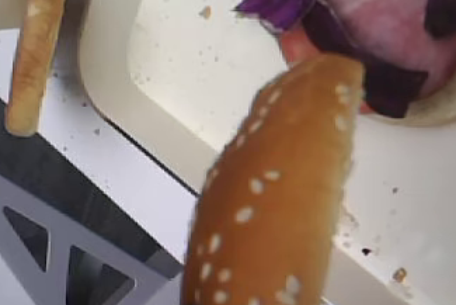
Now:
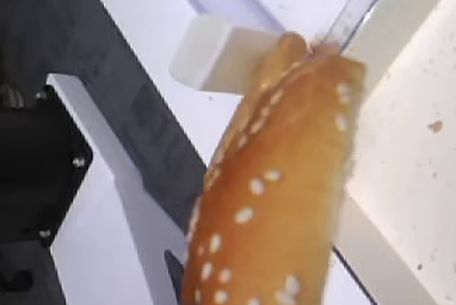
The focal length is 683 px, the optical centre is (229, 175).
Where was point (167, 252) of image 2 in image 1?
[6, 208]
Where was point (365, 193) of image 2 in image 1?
[163, 93]
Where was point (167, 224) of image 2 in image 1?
out of view
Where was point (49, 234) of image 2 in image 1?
out of view
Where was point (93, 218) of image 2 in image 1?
out of view
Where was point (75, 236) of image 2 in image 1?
out of view
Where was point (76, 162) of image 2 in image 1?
out of view
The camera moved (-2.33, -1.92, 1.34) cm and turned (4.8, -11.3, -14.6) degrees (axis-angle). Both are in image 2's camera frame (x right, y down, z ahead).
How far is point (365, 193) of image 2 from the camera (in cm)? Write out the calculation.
Match in image 1: (163, 93)
Lens distortion: small
With the camera's turn undone = (163, 93) rotated by (-4.8, 11.3, 14.6) degrees = (312, 153)
Disparity in x = 312 − 365 = -53 px
Pixels from centre = 312 − 229 = 83 px
Depth = (focal length × move right − pixels from centre × move ahead) ÷ disparity = (683 × (-2.33) − 83 × 1.34) ÷ (-53) = (-1591.39 − 111.22) ÷ (-53) = -1702.61 ÷ (-53) = 32.1 cm
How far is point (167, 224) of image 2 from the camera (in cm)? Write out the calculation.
Match in image 1: out of view, so can't triangulate
Estimated depth ≈ 47.8 cm
